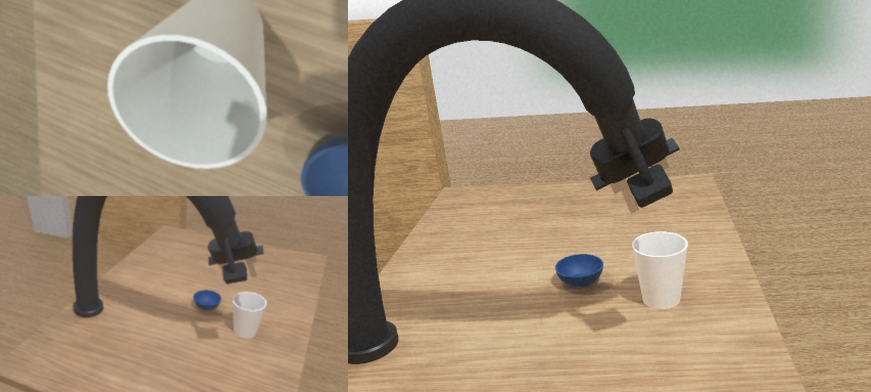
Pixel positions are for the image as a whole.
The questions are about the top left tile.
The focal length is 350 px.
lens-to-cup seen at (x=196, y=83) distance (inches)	10.6
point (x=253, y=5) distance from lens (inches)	9.9
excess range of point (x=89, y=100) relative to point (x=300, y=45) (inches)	4.3
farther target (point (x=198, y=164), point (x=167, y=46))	point (x=167, y=46)
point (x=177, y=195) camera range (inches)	16.4
